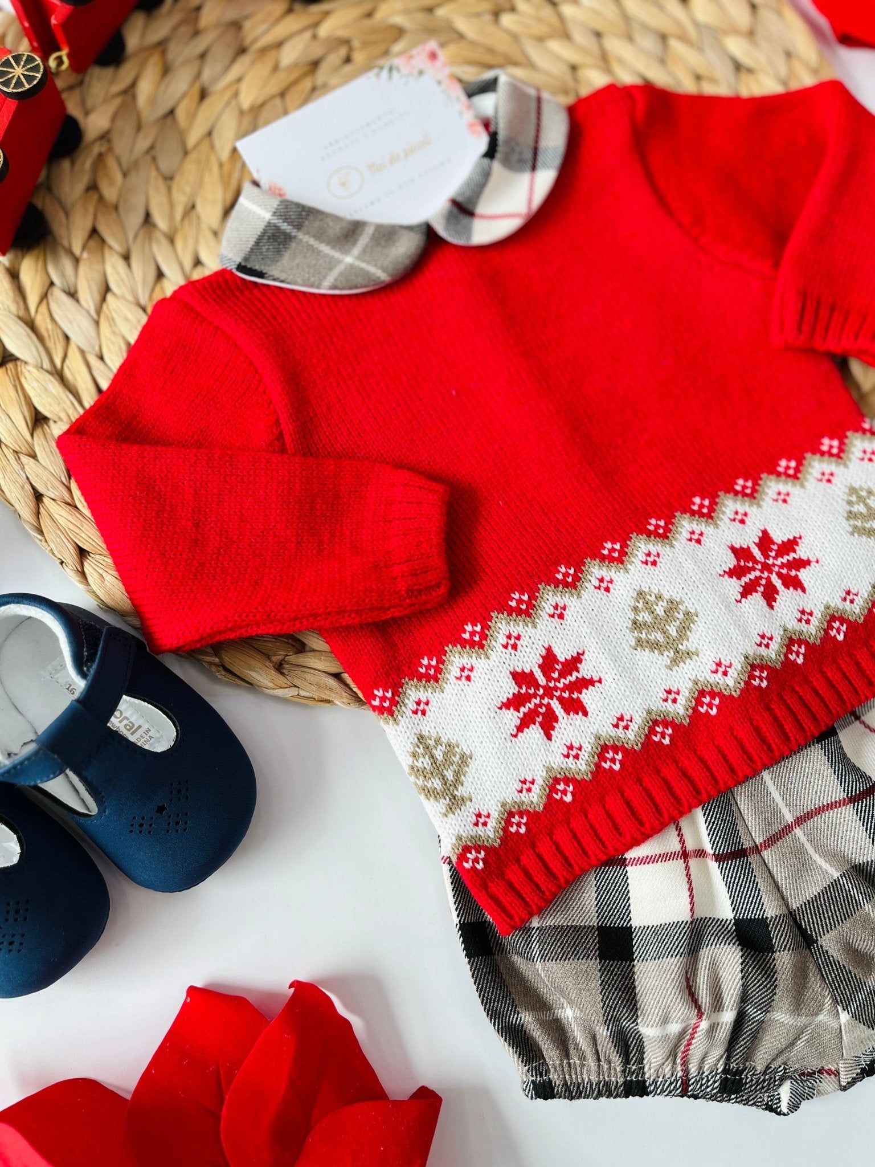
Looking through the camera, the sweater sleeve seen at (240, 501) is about 53.7 cm away.
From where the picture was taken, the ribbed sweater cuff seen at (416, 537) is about 53.9 cm away.
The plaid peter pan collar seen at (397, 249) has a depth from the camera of 56.8 cm.
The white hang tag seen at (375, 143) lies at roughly 58.3 cm from the camera.
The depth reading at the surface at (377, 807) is 58.4 cm.
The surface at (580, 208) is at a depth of 58.1 cm.
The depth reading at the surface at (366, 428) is 56.2 cm.
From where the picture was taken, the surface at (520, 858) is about 53.7 cm away.
